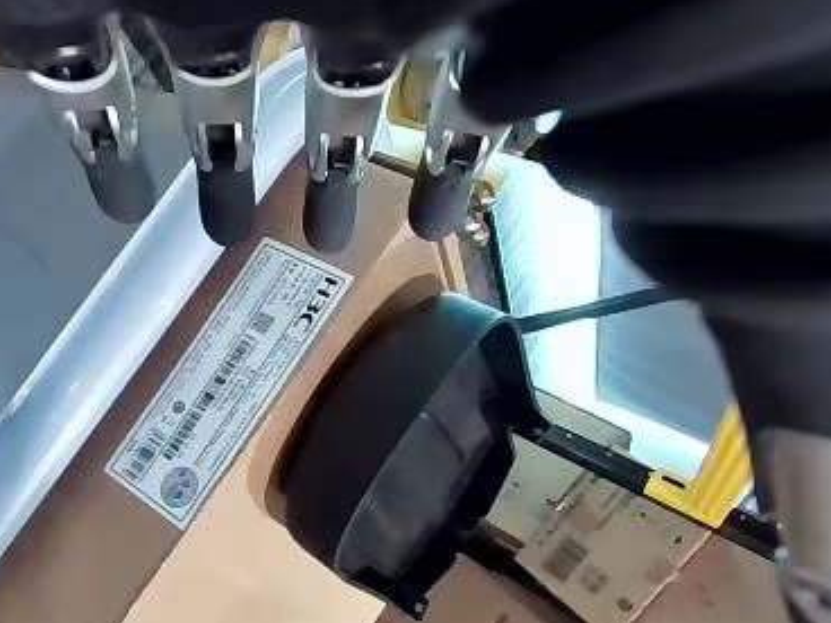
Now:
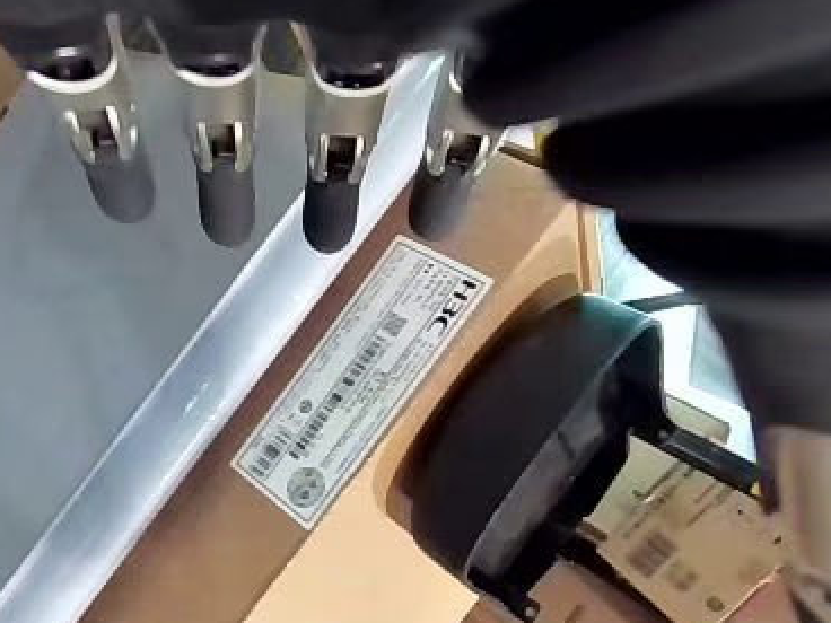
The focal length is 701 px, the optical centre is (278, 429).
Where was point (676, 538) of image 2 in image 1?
[586, 542]
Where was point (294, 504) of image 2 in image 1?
[168, 504]
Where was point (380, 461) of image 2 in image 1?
[253, 457]
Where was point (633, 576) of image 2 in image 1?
[550, 582]
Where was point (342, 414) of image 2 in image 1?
[214, 412]
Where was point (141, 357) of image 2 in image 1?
[9, 366]
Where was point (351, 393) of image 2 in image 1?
[222, 392]
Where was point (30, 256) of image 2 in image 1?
out of view
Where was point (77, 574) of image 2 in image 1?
out of view
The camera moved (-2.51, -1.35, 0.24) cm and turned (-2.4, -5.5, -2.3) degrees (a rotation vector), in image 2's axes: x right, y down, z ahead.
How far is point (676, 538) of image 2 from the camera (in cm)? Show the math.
Match in image 1: (586, 542)
Lens distortion: small
Corrected for the turn = (586, 542) rotated by (2.4, 5.5, 2.3) degrees = (663, 531)
Shift in x = 663 - 676 = -13 px
Pixels from centre = 663 - 278 = 385 px
Depth = (focal length * move right - pixels from centre * move ahead) / shift = (701 * (-2.51) - 385 * 0.24) / (-13) = (-1759.51 - 92.4) / (-13) = -1851.91 / (-13) = 142.5 cm
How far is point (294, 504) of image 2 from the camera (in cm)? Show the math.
Match in image 1: (168, 504)
Lens distortion: small
Corrected for the turn = (168, 504) rotated by (2.4, 5.5, 2.3) degrees = (234, 471)
Shift in x = 234 - 294 = -60 px
Pixels from centre = 234 - 278 = -44 px
Depth = (focal length * move right - pixels from centre * move ahead) / shift = (701 * (-2.51) - (-44) * 0.24) / (-60) = (-1759.51 - (-10.56)) / (-60) = -1748.95 / (-60) = 29.1 cm
